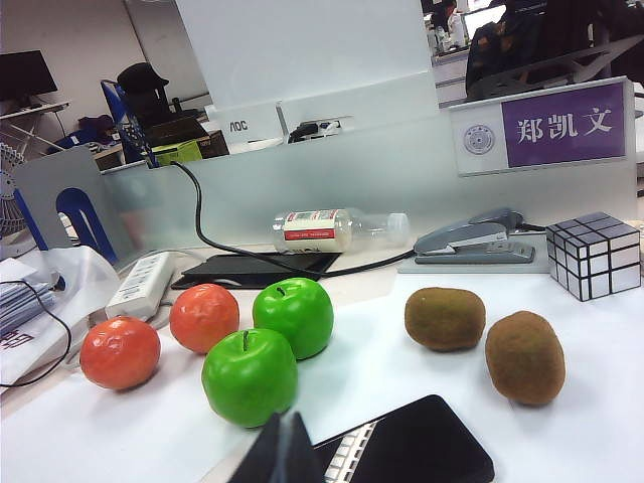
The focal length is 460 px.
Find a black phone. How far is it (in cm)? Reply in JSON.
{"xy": [417, 443], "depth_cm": 31.7}
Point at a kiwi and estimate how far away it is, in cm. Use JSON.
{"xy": [444, 317], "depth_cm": 39.0}
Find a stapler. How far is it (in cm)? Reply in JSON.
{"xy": [477, 240], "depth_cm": 52.8}
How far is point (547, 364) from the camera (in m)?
0.310
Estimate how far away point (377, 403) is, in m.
0.377
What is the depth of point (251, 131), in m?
0.971
